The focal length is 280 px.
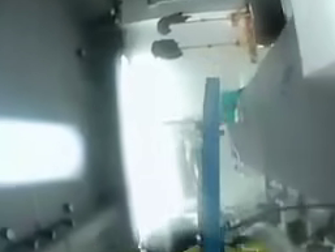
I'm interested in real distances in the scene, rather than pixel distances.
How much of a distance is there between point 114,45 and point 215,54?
1861 millimetres

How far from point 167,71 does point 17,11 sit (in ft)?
8.904

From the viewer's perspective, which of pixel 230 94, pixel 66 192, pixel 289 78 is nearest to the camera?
pixel 289 78

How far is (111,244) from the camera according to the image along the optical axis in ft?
15.521

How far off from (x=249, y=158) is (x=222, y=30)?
2.957 meters

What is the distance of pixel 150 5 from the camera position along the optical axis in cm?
481.2

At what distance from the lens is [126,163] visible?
4758mm

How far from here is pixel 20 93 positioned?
299.7 centimetres

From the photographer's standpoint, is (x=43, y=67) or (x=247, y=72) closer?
(x=43, y=67)

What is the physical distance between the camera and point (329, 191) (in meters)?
0.729

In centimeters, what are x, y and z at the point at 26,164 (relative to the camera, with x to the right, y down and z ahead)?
(-176.5, 44.3, 307.8)

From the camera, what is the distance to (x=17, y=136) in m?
2.947

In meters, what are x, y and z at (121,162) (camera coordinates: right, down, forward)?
(-0.813, 0.630, 4.786)

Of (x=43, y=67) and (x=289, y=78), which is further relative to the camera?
(x=43, y=67)

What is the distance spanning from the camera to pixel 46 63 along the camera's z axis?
135.84 inches

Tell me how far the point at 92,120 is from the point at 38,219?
207.8cm

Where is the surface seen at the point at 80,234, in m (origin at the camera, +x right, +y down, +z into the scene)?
(-1.378, 1.591, 3.813)

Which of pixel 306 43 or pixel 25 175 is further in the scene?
pixel 25 175

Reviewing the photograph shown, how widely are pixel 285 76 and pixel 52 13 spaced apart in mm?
3442

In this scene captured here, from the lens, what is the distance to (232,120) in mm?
2794

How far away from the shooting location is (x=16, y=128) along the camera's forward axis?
293.5 centimetres

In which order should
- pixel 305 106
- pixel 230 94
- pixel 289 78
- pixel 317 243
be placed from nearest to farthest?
pixel 305 106 < pixel 289 78 < pixel 317 243 < pixel 230 94

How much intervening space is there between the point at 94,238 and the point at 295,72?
13.889ft
